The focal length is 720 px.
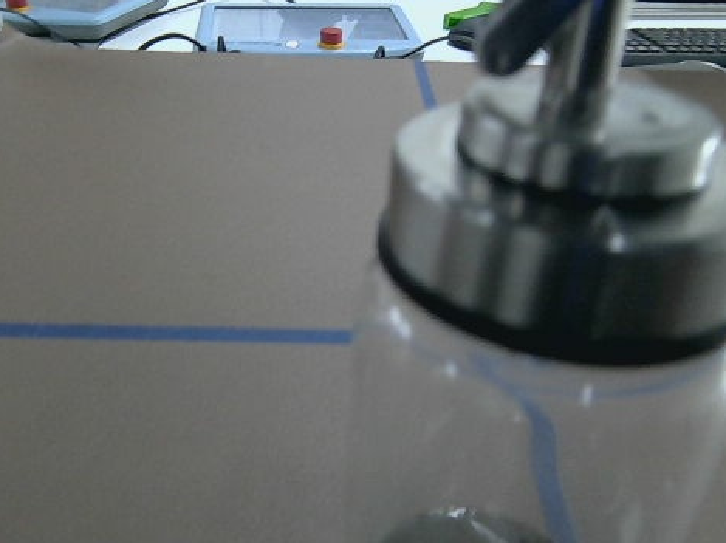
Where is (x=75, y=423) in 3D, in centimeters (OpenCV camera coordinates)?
(-10.9, 5.8, 26.8)

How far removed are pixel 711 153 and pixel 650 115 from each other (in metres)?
0.01

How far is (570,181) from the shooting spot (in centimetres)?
10.2

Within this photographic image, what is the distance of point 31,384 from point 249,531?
0.377 ft

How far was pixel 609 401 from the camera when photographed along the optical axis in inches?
5.63

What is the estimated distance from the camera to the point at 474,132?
110mm

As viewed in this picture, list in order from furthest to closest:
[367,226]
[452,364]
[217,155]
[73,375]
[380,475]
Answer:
[217,155] → [367,226] → [73,375] → [380,475] → [452,364]

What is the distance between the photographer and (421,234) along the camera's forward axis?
0.11 meters

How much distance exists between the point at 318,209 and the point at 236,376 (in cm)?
14.8

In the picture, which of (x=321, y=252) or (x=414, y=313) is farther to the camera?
(x=321, y=252)

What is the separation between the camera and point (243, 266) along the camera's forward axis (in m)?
0.36

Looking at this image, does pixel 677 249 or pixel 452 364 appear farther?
pixel 452 364

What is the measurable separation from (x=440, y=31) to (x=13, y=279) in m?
0.88

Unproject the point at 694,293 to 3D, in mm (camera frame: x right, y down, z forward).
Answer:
(50, 3, 111)

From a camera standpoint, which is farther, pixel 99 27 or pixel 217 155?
pixel 99 27

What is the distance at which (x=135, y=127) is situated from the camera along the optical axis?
0.50 metres

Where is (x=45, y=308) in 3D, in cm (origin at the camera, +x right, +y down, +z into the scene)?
(-14.6, 1.7, 32.5)

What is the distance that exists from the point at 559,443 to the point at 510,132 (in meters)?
0.07

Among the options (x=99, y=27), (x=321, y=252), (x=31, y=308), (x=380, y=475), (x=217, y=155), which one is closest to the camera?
(x=380, y=475)

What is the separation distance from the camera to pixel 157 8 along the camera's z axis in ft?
3.56

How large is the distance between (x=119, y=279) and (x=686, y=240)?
0.29m

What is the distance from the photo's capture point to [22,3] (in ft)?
3.17

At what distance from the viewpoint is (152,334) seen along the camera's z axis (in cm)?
31.4
